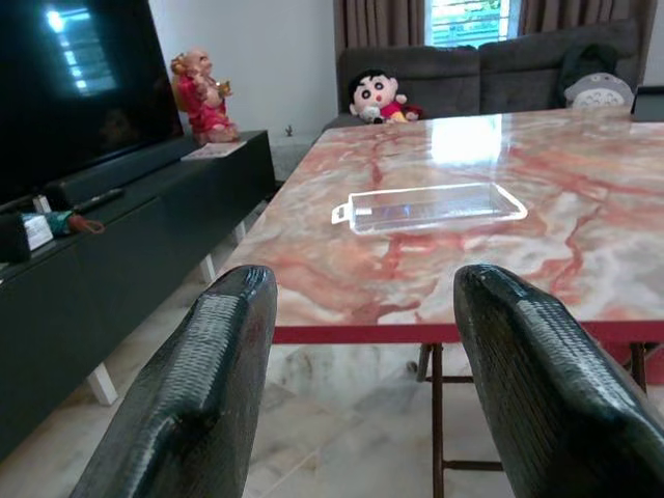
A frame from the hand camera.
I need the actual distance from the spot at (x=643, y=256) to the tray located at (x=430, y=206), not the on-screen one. Roughly 0.214m
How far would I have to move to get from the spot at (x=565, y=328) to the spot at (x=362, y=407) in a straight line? Roughly 1.177m
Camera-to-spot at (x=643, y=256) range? Roughly 0.358m
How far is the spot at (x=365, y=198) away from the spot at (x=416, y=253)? Roughly 0.162m
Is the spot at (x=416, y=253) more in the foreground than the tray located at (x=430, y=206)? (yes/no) Yes
